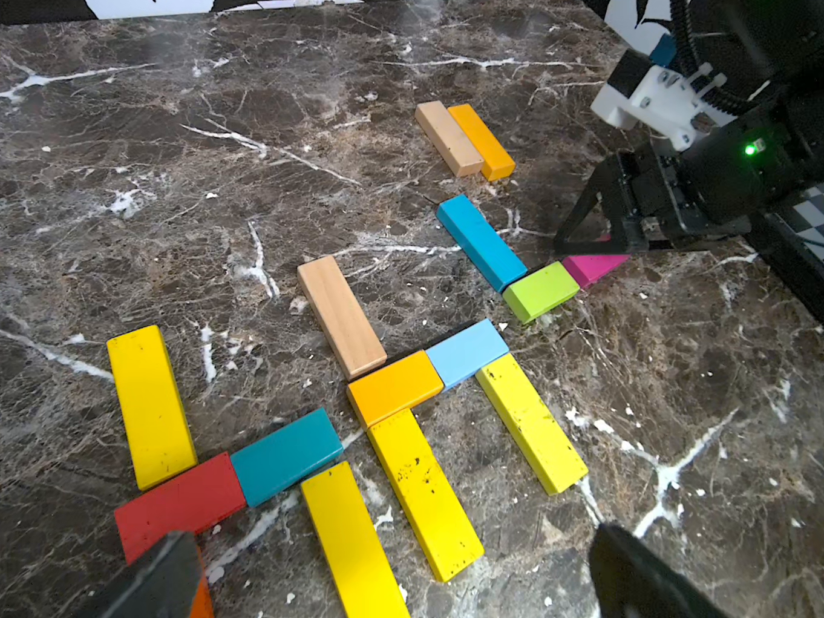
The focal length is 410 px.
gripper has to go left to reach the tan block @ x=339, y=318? Yep.
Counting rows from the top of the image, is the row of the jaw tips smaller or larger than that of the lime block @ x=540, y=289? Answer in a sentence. The row number is larger for the jaw tips.
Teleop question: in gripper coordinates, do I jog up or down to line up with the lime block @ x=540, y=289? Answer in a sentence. To aim directly at the lime block @ x=540, y=289, the end effector must shift, in its own frame, down.
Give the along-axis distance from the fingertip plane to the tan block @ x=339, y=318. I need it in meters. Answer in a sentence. The gripper's remaining advance to be level with the tan block @ x=339, y=318 is 0.195 meters.
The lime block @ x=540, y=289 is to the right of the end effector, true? Yep.
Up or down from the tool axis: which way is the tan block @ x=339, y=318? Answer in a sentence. In gripper coordinates, pointing straight at the tan block @ x=339, y=318 requires the gripper to move down.
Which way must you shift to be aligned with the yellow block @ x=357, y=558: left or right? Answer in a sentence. The yellow block @ x=357, y=558 is positioned to the gripper's left.
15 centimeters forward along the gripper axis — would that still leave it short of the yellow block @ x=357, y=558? Nope.
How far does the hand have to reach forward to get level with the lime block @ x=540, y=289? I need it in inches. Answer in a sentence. The along-axis distance from the fingertips to the lime block @ x=540, y=289 works out to 9.6 inches.
